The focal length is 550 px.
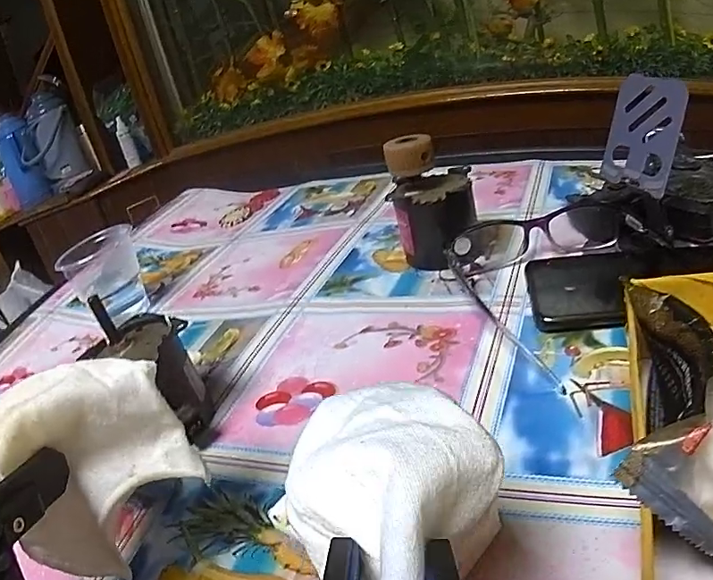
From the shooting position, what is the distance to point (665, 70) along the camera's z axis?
3.405ft

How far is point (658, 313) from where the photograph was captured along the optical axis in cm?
20.1

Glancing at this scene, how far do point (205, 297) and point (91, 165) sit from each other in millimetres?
1491

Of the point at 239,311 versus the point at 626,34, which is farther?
the point at 626,34

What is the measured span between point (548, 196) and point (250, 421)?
1.098ft

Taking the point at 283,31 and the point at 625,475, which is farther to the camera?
the point at 283,31

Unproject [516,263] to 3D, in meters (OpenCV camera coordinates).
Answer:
(0.112, -0.021, 0.377)

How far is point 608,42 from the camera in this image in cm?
108.6

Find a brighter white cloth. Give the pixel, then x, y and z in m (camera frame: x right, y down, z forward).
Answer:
[399,465], at (0.009, 0.038, 0.114)

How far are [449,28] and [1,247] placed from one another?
1.829m

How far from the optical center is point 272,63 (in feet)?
4.484

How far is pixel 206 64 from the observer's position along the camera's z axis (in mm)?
1474

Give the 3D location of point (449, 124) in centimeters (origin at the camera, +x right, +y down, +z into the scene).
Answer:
(21.0, -39.4, 123.6)

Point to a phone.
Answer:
(622,276)

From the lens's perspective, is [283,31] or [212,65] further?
[212,65]

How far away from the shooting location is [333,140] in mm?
1358

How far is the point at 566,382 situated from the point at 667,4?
1.212 meters

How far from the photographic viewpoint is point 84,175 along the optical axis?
162.5 cm

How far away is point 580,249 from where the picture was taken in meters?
0.371
